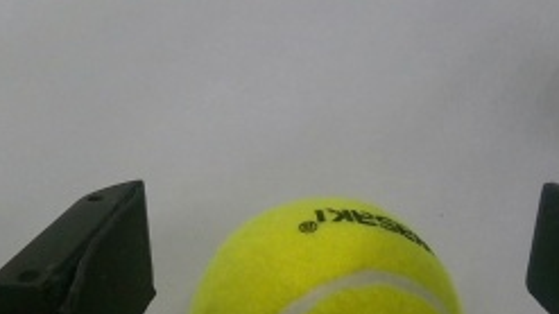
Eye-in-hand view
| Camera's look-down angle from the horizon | 59° |
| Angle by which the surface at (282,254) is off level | 32° |
